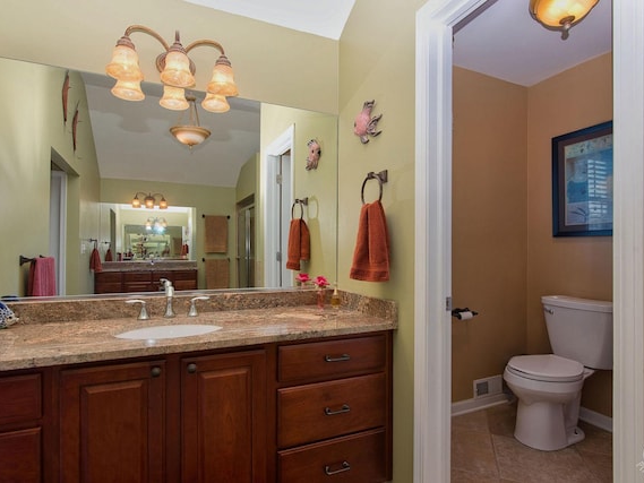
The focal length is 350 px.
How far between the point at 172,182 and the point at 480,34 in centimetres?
200

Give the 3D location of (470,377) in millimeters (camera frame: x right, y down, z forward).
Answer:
(1054, 966, 2508)

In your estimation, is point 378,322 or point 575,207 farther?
point 575,207

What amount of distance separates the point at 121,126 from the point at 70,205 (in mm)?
475

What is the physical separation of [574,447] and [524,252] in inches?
51.0

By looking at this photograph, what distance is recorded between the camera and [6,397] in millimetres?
1087

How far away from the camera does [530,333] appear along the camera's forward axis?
2697 mm

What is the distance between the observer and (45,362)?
43.1 inches

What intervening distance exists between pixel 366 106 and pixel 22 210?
169 centimetres

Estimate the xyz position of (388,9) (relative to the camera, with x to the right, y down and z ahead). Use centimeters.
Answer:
(32, -113, 172)

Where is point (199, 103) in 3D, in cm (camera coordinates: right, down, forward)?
(-66, -74, 190)

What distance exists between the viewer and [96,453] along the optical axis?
1183 mm

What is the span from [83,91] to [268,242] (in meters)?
1.21

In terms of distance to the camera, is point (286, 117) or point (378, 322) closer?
point (378, 322)

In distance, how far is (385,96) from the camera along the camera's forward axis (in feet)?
5.61

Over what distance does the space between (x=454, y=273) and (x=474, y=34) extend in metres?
1.50

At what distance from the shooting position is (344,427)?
5.08 feet

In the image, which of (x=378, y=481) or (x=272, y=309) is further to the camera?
(x=272, y=309)

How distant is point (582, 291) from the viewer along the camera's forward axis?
7.76 feet

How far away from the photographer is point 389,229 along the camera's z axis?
5.47 ft

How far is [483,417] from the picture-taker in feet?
7.95

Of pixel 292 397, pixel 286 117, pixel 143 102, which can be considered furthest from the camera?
pixel 286 117

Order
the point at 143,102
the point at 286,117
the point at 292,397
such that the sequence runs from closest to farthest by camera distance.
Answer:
the point at 292,397
the point at 143,102
the point at 286,117
